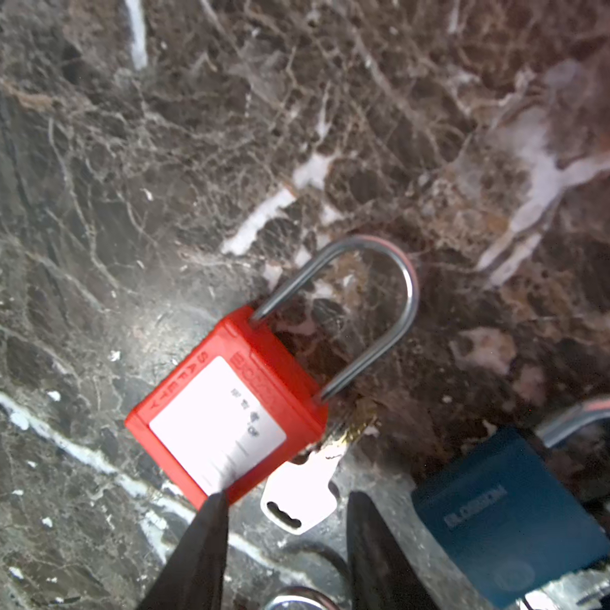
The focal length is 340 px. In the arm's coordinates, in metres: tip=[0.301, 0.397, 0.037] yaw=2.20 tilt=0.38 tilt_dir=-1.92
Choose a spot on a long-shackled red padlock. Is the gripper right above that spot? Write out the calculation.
Long-shackled red padlock: at (235, 412)
Going straight down, the gripper lands at: (293, 469)
Error right in the picture ≈ -0.012 m
Error up in the picture ≈ 0.026 m
Picture right, in the arm's axes = (cos(yaw), sin(yaw)) = (cos(2.20), sin(2.20)) = (-0.589, 0.808)
Picture up, in the arm's axes = (-sin(yaw), cos(yaw)) = (-0.808, -0.589)
Move = error right × picture right + error up × picture up = -0.012 × (-0.589, 0.808) + 0.026 × (-0.808, -0.589) = (-0.014, -0.025) m
Goal = tip + move = (0.301, 0.397) + (-0.014, -0.025) = (0.287, 0.372) m
Distance to move = √((-0.014)² + (-0.025)²) = 0.029 m
Lined up (within 0.02 m)? 0.029 ≥ 0.02, so no
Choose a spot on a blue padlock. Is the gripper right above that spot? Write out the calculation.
Blue padlock: at (510, 524)
Going straight down, the gripper lands at: (293, 469)
Error right in the picture ≈ 0.059 m
Error up in the picture ≈ 0.000 m
Picture right, in the arm's axes = (cos(yaw), sin(yaw)) = (cos(2.20), sin(2.20)) = (-0.589, 0.808)
Picture up, in the arm's axes = (-sin(yaw), cos(yaw)) = (-0.808, -0.589)
Move = error right × picture right + error up × picture up = 0.059 × (-0.589, 0.808) + 0.000 × (-0.808, -0.589) = (-0.035, 0.048) m
Goal = tip + move = (0.301, 0.397) + (-0.035, 0.048) = (0.266, 0.445) m
Distance to move = √((-0.035)² + 0.048²) = 0.059 m
Lined up (within 0.02 m)? 0.059 ≥ 0.02, so no
